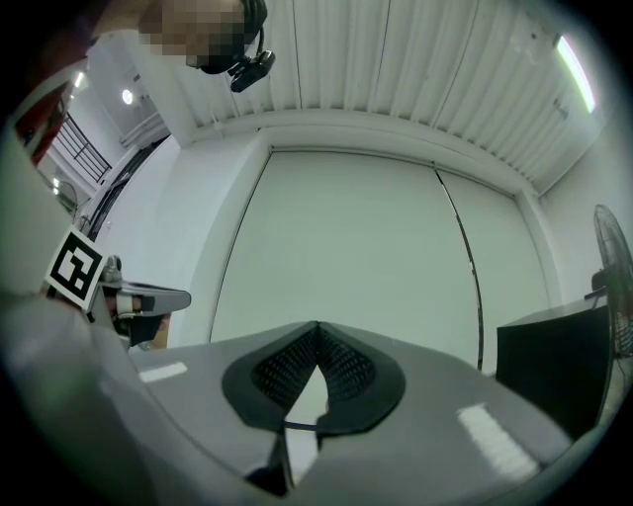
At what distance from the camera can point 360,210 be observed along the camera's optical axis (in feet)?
3.287

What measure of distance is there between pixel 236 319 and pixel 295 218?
2.330ft

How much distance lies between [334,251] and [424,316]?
25.84 inches

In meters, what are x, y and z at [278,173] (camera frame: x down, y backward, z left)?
(-0.669, -1.182, 0.344)

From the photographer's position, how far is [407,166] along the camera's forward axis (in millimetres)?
1235

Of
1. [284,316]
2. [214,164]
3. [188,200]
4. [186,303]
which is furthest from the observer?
[214,164]

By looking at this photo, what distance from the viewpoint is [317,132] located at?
3.943 feet

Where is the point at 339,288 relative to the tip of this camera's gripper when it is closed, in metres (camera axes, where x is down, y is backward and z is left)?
(0.149, -0.684, -0.123)

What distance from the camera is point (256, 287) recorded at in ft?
2.608

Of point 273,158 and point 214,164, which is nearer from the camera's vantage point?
point 214,164

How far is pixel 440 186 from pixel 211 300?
2.053 m

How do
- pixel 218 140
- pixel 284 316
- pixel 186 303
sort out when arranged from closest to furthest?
1. pixel 186 303
2. pixel 284 316
3. pixel 218 140

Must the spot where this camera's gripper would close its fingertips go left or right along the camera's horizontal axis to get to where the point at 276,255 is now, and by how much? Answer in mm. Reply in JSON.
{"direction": "left", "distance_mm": 243}

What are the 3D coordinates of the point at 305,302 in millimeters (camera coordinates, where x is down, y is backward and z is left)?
(275, -761, 69)

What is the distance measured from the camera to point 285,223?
96.3cm

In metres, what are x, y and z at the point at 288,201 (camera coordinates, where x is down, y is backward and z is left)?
(-0.363, -1.045, 0.218)

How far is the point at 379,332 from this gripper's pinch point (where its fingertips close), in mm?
768

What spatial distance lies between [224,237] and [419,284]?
1.233 metres

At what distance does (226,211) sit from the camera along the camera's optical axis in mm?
849

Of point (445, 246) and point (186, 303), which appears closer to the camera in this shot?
point (186, 303)

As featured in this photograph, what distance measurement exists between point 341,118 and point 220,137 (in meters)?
1.319

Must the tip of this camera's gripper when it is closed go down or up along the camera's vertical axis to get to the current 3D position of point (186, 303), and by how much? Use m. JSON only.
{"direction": "down", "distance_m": 0.029}

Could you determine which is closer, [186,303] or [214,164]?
[186,303]

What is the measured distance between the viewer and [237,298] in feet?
2.515

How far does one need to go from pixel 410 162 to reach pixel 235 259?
71.08 inches

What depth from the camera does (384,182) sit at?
3.689 ft

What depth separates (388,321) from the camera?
0.713 meters
